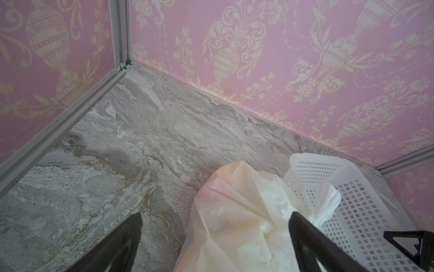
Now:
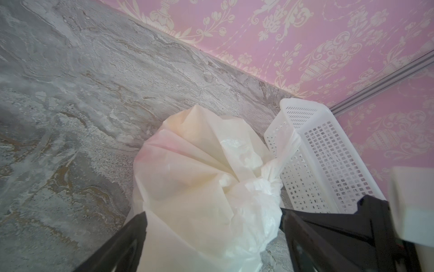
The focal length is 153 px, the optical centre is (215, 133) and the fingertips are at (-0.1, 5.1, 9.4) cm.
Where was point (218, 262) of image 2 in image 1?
out of view
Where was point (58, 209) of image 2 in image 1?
[142, 225]
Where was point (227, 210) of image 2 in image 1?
[267, 252]
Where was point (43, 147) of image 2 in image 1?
[138, 179]
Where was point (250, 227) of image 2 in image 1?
[285, 270]
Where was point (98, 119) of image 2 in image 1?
[170, 162]
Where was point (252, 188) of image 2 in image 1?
[288, 237]
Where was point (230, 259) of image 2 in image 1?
out of view
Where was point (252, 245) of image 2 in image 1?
out of view
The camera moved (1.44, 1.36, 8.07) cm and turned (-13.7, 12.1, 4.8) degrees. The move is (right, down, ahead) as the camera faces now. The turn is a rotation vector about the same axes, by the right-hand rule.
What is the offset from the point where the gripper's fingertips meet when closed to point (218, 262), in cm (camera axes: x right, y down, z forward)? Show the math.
Same point in image 1: out of view, so can't triangulate
Depth by eye ≈ 12.2 cm
Right of the camera ≈ 0.3 cm
Down from the camera ≈ 9.6 cm
From the fingertips = (right, down, depth) - fingertips = (0.3, 9.6, 12.2) - (-0.1, 5.1, 9.4) = (0.4, 4.5, 2.8) cm
Would closing now pinch that exact spot? no
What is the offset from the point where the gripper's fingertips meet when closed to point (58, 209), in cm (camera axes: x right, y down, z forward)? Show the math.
Same point in image 1: (142, 225)
Lens distortion: small
Without the rotation = (142, 225) rotated by (13.7, -12.1, -4.8) degrees = (116, 195)
Parallax in x = 116 - 58 = 58 px
Pixels from centre = 116 - 215 = -99 px
Depth = (focal length × move right - pixels from centre × move ahead) / parallax = (153 × 1.44 - (-99) × 8.07) / 58 = (220.32 - (-798.93)) / 58 = 1019.25 / 58 = 17.6 cm
Right of the camera ≈ -18.1 cm
Down from the camera ≈ 8.2 cm
From the fingertips = (right, down, depth) - fingertips = (-18.1, 8.2, 17.6) - (-0.1, 5.1, 9.4) = (-18.0, 3.1, 8.2) cm
Would closing now pinch that exact spot? no
